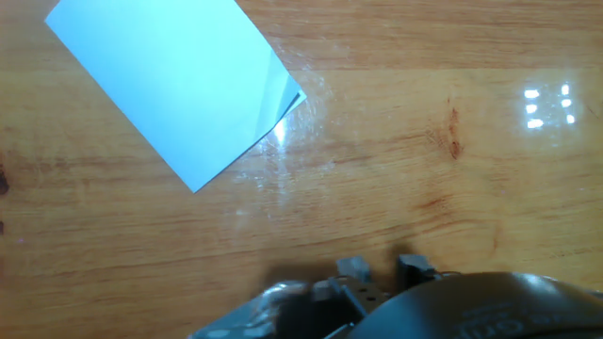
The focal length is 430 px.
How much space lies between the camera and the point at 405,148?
17.02 inches

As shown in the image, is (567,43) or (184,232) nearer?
(184,232)

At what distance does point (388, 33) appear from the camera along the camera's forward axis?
0.433 meters

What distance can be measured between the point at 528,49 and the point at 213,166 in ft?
1.131

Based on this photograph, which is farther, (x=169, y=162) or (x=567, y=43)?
(x=567, y=43)

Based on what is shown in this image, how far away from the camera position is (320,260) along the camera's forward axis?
0.422 metres

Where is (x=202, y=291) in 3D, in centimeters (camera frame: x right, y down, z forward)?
(-10.2, 11.5, 41.3)

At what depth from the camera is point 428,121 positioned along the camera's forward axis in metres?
0.435

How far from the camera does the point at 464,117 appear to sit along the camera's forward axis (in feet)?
1.438

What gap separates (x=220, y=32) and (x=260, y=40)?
3.9 cm

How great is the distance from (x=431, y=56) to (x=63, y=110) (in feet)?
1.192

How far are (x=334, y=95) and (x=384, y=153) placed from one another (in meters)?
0.077

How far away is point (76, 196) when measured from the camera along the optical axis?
1.330 ft

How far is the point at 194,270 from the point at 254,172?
0.364 ft

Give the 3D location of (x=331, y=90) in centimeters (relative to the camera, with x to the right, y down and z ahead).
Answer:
(2.4, -8.2, 42.7)

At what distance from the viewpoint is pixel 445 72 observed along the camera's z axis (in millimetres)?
437

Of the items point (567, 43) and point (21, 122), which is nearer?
point (21, 122)

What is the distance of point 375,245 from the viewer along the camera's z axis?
427 millimetres

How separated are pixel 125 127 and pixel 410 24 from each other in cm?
30.0

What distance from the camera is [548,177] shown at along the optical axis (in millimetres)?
445

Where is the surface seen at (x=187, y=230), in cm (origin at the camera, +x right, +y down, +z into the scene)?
(-11.7, 5.6, 41.3)
